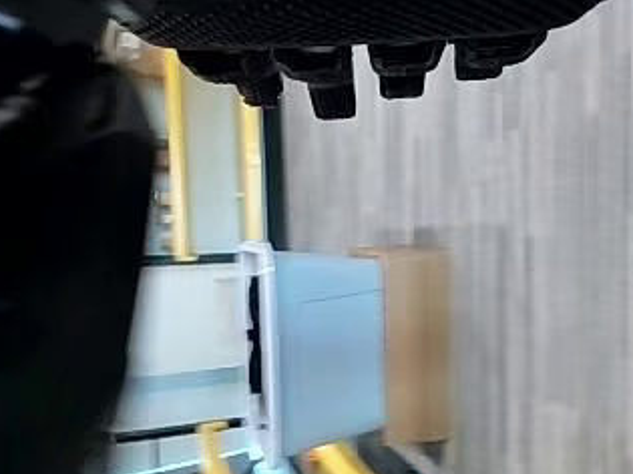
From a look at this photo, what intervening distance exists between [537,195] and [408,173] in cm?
63.3

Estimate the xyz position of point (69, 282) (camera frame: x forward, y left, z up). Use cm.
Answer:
(8.2, 3.3, -0.6)

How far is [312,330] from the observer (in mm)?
1427

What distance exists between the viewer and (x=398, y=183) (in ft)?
6.047

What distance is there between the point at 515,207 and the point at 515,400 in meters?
0.410

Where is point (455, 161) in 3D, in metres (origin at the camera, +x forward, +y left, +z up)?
(1.500, -0.348, 0.189)

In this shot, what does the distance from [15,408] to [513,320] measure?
4.158ft

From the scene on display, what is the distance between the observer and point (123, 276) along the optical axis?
0.275 ft

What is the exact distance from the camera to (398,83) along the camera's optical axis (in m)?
0.153

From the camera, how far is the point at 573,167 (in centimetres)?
107.2

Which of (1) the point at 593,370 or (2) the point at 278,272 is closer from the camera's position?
(1) the point at 593,370

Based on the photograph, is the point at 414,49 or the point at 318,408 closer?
the point at 414,49

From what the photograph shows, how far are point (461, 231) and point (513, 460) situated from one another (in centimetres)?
53.9

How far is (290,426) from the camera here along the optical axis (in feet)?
4.605

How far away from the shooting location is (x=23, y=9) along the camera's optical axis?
62mm

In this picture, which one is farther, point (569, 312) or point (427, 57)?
point (569, 312)

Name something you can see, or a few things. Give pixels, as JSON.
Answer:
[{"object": "box", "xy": [320, 352]}]

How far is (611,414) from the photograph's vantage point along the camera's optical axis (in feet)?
3.237
